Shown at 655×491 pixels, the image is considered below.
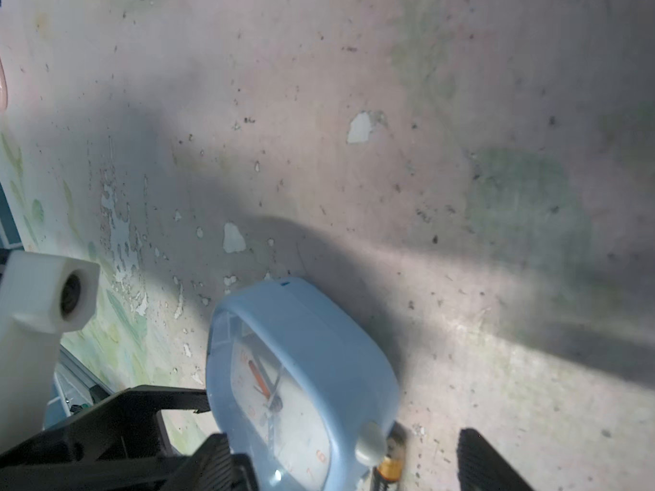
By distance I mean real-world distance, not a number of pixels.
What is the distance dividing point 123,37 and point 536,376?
0.860 ft

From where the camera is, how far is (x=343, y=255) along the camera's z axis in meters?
0.14

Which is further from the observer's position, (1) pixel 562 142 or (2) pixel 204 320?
(2) pixel 204 320

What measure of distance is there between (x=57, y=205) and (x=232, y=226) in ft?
0.90

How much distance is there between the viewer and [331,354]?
0.12 m

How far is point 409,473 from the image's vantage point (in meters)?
0.16

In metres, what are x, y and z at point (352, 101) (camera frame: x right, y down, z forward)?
(0.010, -0.050, 0.124)

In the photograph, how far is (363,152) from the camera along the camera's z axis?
0.13 metres

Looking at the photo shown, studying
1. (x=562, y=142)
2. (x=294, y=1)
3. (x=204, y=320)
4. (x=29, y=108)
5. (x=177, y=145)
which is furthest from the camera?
(x=29, y=108)

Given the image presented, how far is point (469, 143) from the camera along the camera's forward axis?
10.5 cm

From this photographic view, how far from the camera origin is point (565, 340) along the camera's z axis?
0.10m

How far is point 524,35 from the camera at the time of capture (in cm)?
9.0

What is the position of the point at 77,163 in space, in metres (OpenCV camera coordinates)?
(-0.212, -0.064, 0.283)

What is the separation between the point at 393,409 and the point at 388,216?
7.5 cm

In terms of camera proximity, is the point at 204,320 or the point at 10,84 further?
the point at 10,84

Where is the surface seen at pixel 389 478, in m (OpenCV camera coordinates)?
(0.031, 0.110, 0.157)

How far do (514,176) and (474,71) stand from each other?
32 mm

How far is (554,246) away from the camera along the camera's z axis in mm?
98

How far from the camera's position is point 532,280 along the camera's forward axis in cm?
10.4

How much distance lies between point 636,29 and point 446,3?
4.8 cm

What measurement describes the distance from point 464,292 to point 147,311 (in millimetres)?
269

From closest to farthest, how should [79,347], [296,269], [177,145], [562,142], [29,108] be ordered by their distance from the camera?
[562,142]
[296,269]
[177,145]
[29,108]
[79,347]
